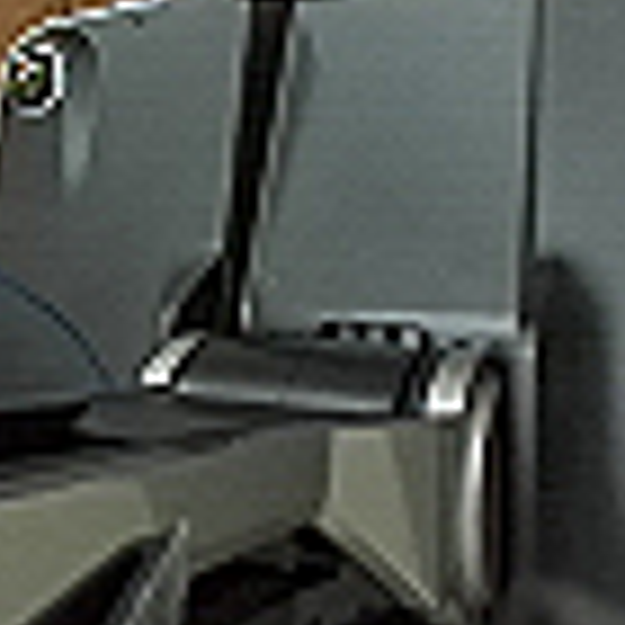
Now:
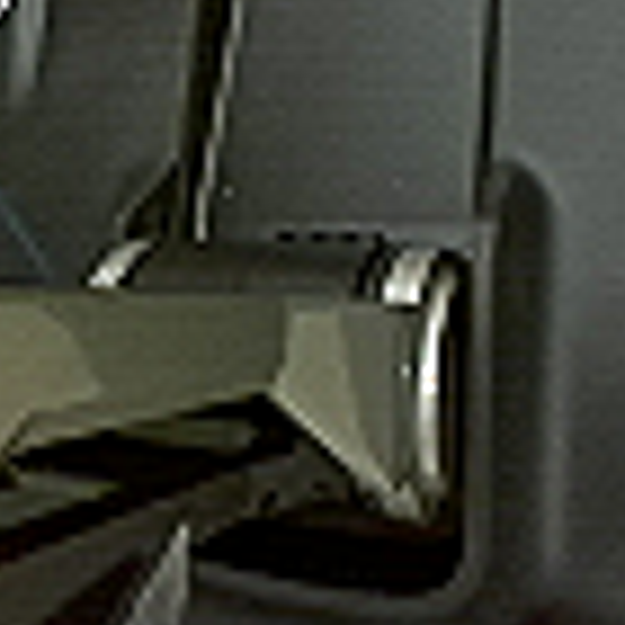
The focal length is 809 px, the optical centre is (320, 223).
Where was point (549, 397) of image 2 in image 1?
[594, 503]
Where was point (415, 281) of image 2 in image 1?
[459, 385]
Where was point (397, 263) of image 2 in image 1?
[441, 366]
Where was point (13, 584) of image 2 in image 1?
out of view
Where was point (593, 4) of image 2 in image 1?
out of view
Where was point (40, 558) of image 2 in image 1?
out of view
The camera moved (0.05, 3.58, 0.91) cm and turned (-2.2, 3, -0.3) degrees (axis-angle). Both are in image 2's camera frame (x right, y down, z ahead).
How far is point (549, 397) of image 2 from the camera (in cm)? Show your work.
Same point in image 1: (594, 503)
Lens distortion: small
Corrected for the turn = (594, 503) rotated by (2.2, -3, 0.3) degrees = (543, 466)
Parallax in y = 466 − 397 = 69 px
Pixels from centre = 466 − 223 = 243 px
Depth = (focal length × move down − pixels from centre × move ahead) / parallax = (809 × 3.58 − 243 × 0.91) / 69 = (2896.22 − 221.13) / 69 = 2675.09 / 69 = 38.8 cm
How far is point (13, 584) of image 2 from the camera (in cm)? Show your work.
Same point in image 1: out of view, so can't triangulate
Depth ≈ 19.0 cm
